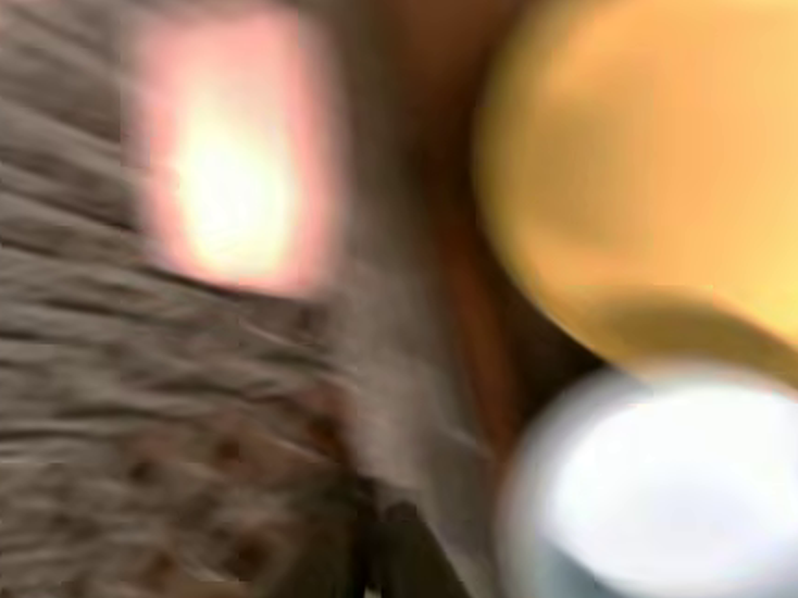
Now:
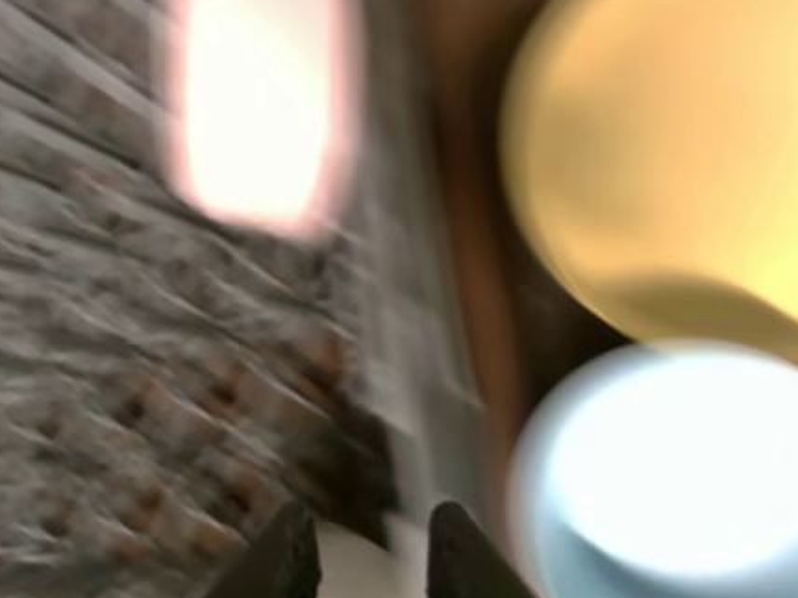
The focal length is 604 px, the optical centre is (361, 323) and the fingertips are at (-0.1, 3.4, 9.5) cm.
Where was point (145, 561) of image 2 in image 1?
out of view
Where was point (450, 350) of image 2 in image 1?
[452, 399]
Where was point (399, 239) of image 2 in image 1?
[387, 287]
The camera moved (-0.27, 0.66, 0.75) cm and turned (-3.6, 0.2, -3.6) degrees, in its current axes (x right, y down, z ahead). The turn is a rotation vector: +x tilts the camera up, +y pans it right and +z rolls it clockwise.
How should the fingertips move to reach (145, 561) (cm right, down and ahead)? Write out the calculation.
In image 1: out of view, so can't triangulate
Depth by eye: about 30.7 cm
Right of the camera: about -11.1 cm
Down from the camera: about 12.2 cm
Offset = (right, down, depth) - fingertips = (-11.1, 12.2, 30.7) - (-0.1, 3.4, 9.5) = (-11.0, 8.8, 21.2) cm
Between the fingers? no
